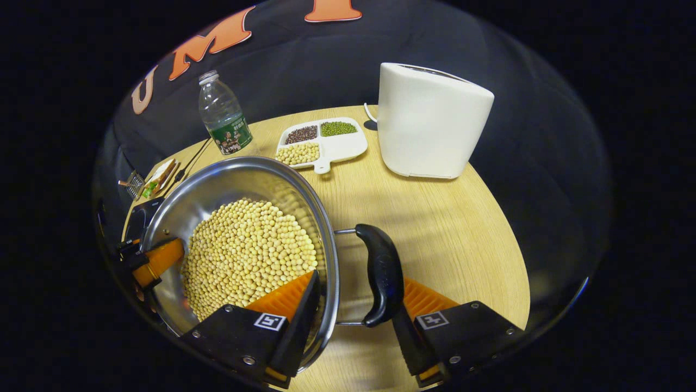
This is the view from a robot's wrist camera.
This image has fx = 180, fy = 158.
[request] Are the camera and pixel column 476, row 206 separated by more than 0.5 m?
A: No B: Yes
[reply] A: No
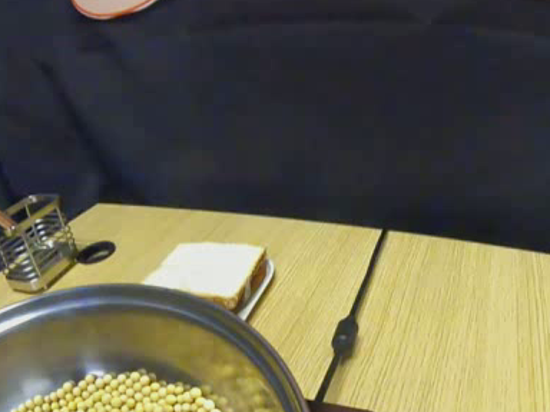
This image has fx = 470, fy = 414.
[request] Are the camera and pixel column 255, row 219 separated by more than 1.2 m?
A: No B: Yes
[reply] A: No
